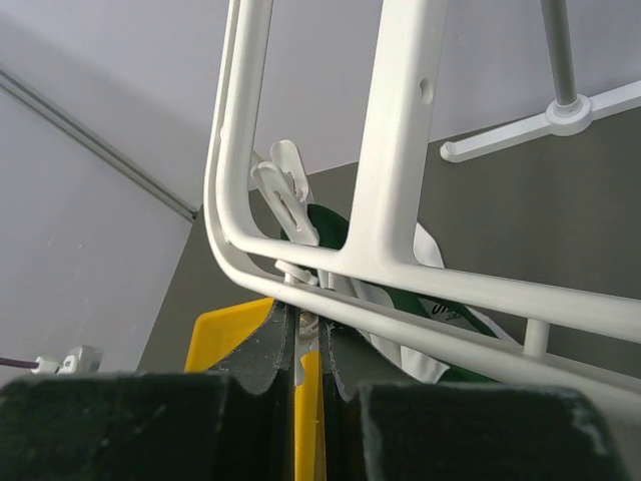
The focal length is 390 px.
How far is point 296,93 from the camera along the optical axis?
0.671 metres

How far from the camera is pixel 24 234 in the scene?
0.753m

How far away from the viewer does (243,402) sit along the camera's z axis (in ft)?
0.114

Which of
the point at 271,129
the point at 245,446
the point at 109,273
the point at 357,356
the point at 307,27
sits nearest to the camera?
the point at 245,446

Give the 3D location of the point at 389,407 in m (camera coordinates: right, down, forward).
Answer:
(0.006, 0.014, 0.033)

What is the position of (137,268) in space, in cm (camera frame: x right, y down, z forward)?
(-44.0, 5.8, 94.1)

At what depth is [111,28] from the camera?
62.1 centimetres

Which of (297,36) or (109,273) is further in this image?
(109,273)

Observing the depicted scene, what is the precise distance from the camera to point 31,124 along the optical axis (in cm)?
77.9

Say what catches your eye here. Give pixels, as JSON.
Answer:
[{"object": "small white clip", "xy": [312, 323]}, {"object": "hanger bars", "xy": [401, 150]}]

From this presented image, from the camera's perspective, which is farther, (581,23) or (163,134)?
(163,134)

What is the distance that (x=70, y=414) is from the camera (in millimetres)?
32

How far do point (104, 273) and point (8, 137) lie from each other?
1.051ft

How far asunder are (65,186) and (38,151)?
8.2 centimetres

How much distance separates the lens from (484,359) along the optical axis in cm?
8.6

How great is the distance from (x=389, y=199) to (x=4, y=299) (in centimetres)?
86.2

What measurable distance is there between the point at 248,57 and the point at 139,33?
1.939 ft

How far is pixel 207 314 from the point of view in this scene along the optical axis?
704mm
